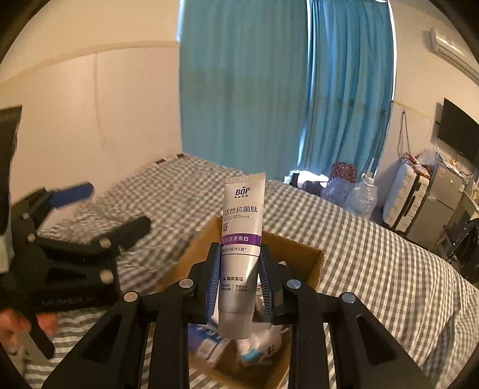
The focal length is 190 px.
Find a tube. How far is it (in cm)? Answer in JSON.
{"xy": [242, 224], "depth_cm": 11.6}
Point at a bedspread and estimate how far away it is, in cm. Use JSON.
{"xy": [183, 185], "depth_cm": 54.9}
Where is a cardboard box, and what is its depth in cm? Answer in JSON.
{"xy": [303, 259], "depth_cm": 25.7}
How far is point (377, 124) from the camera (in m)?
1.40
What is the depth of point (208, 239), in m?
0.27
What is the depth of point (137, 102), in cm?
48.1
